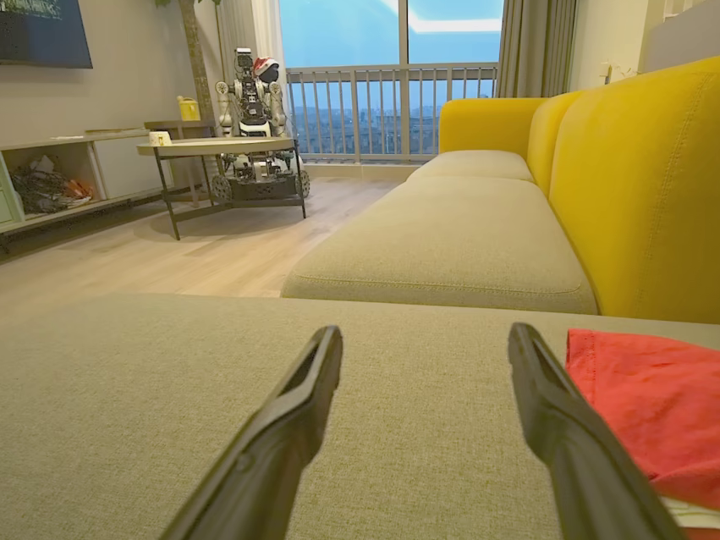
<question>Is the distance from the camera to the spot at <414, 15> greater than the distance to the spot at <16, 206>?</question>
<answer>Yep</answer>
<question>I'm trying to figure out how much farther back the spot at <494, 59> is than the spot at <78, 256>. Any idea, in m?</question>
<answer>About 1.54 m</answer>
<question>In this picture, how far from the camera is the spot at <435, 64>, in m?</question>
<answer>About 3.85 m</answer>
